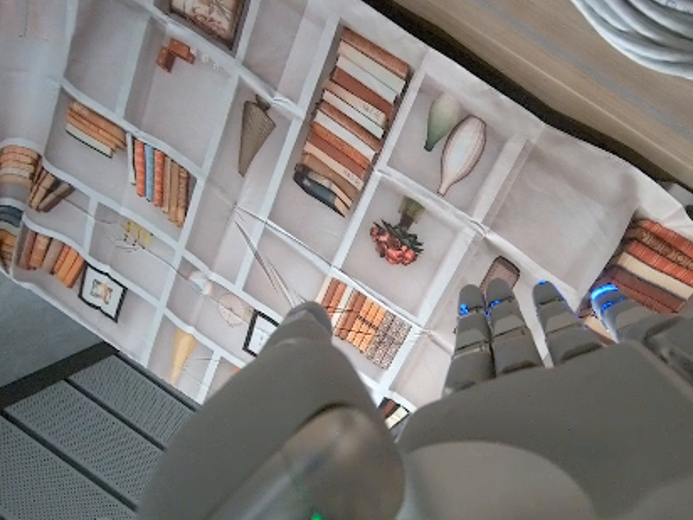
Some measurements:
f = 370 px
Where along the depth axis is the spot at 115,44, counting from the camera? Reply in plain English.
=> The spot at 115,44 has a depth from the camera of 80.5 centimetres.
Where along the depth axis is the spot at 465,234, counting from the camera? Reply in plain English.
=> The spot at 465,234 has a depth from the camera of 62.0 centimetres.
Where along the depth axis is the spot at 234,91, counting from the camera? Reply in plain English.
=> The spot at 234,91 has a depth from the camera of 74.2 centimetres.
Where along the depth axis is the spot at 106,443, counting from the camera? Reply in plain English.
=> The spot at 106,443 has a depth from the camera of 150.4 centimetres.
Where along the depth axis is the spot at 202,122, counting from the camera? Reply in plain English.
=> The spot at 202,122 has a depth from the camera of 78.2 centimetres.
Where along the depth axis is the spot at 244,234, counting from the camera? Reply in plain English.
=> The spot at 244,234 has a depth from the camera of 78.4 centimetres.
